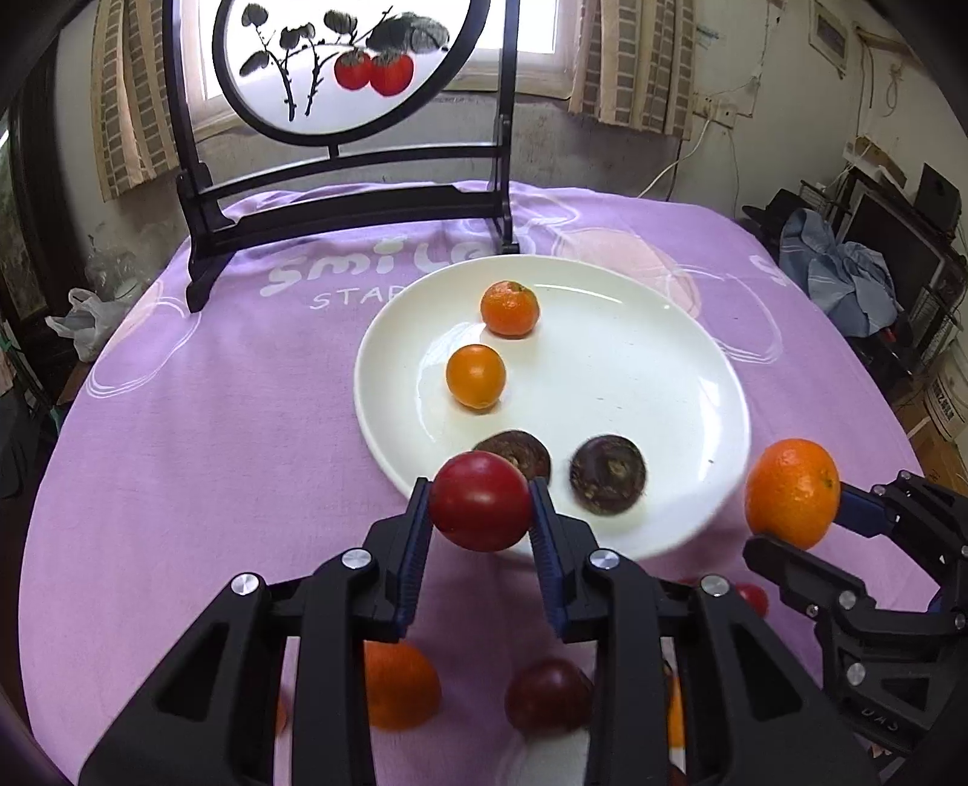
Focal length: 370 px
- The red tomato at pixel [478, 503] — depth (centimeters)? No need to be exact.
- 10 centimeters
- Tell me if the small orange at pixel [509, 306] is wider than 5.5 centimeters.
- no
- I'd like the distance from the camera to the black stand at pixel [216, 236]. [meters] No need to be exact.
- 0.32 meters
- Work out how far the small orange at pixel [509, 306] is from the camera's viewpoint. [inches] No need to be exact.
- 10 inches
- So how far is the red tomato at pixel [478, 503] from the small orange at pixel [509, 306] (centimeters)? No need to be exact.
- 18 centimeters
